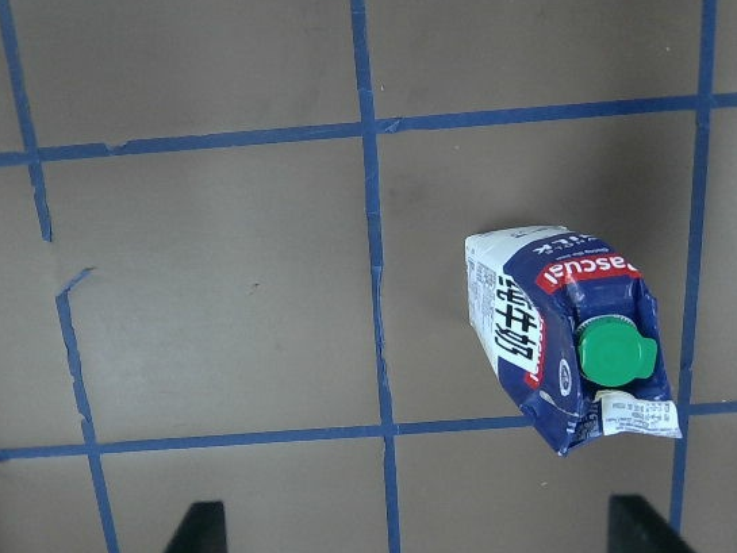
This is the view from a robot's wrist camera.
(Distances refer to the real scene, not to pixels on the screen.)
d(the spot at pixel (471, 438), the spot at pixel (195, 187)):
29 centimeters
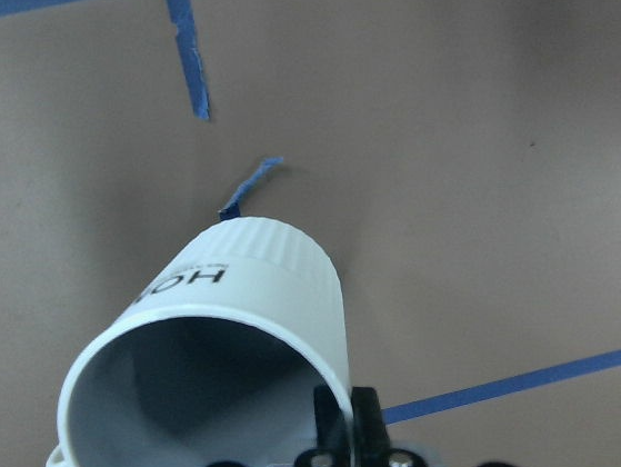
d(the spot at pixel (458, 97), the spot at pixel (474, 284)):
10 centimeters
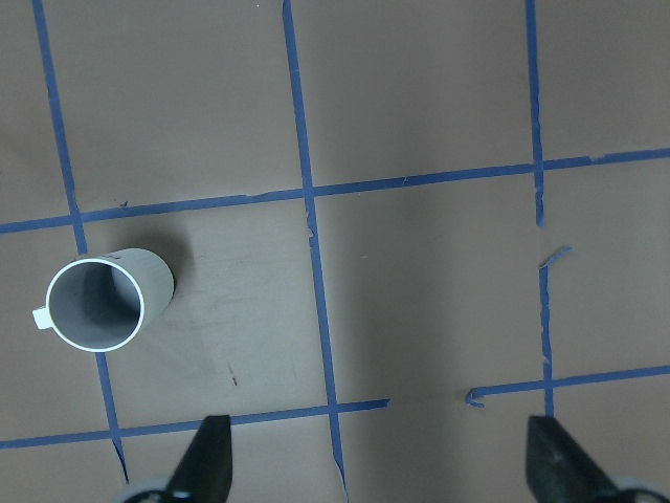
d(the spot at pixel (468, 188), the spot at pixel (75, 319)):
40 centimeters
